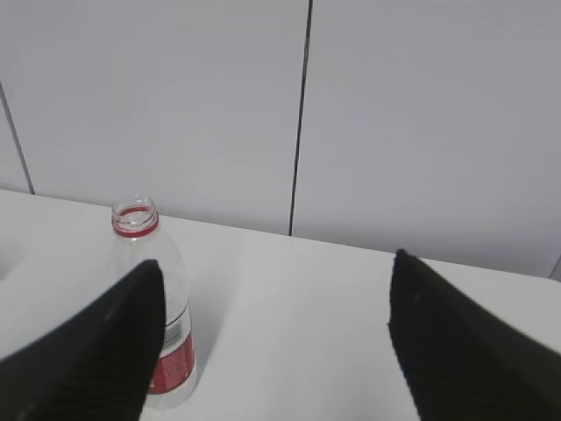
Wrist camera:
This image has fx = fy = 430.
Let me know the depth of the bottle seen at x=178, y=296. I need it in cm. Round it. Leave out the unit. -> 34
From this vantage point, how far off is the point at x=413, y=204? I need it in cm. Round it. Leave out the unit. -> 58
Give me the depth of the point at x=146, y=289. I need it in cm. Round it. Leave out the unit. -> 11
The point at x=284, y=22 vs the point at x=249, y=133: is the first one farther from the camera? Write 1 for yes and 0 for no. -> 0
